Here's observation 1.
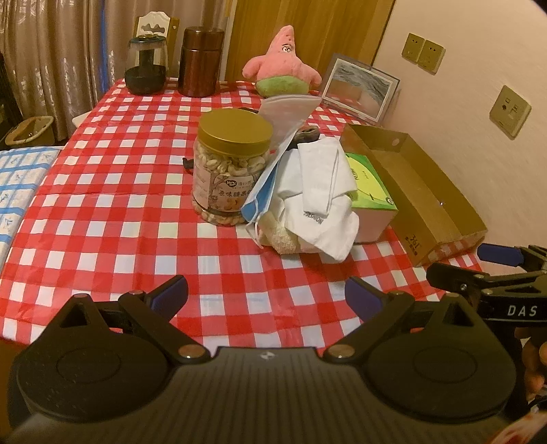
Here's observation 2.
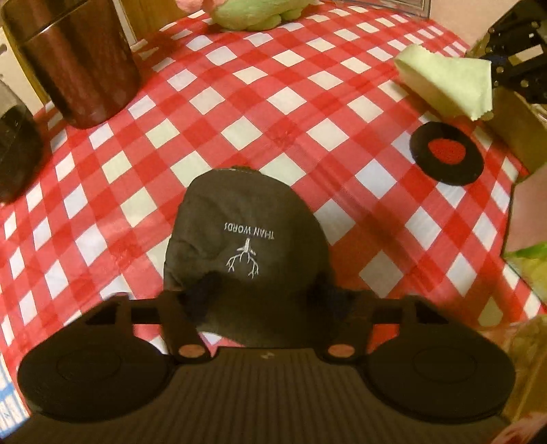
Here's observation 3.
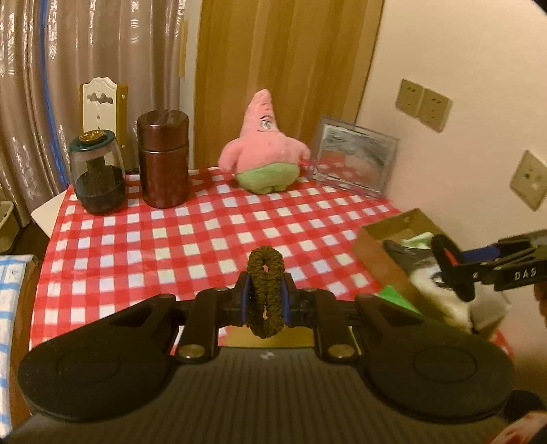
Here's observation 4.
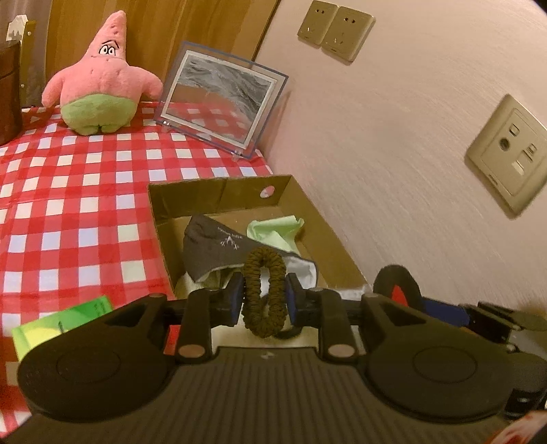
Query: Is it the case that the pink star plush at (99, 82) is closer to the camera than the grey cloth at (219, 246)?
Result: no
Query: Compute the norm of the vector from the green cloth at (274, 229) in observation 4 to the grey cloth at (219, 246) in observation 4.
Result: 96 mm
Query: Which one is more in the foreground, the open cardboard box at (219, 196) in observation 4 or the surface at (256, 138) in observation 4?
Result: the open cardboard box at (219, 196) in observation 4
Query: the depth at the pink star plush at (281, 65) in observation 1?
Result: 608 mm
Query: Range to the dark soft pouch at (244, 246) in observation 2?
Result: 147 mm
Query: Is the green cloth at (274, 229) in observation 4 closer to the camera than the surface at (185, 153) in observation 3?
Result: yes
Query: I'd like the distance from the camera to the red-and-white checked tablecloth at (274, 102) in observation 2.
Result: 224 mm
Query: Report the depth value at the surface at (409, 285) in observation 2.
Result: 163 mm
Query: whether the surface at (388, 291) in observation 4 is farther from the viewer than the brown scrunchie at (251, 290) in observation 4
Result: yes
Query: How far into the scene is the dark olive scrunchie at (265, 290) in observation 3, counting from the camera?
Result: 126 mm
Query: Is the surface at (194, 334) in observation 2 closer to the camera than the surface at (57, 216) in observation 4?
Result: yes
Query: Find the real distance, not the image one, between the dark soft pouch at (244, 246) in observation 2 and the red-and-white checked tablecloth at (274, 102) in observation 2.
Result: 147 mm
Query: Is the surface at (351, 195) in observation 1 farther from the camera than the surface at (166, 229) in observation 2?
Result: yes
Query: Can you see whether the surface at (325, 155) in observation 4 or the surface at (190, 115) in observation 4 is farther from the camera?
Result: the surface at (190, 115) in observation 4
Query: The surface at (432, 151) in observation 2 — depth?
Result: 192 mm
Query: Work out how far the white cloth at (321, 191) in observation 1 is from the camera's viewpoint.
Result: 299 mm
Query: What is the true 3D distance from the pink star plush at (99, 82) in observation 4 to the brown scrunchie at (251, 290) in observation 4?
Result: 419 mm
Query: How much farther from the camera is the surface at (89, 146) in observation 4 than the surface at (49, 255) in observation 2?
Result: 183 mm
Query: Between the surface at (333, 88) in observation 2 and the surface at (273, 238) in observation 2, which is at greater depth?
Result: the surface at (333, 88) in observation 2
